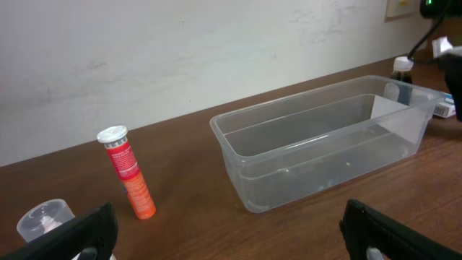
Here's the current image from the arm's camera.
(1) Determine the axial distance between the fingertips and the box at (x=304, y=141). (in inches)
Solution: about 6.9 inches
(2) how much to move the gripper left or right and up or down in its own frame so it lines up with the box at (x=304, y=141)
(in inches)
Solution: right by 3.4 inches, then down by 2.5 inches
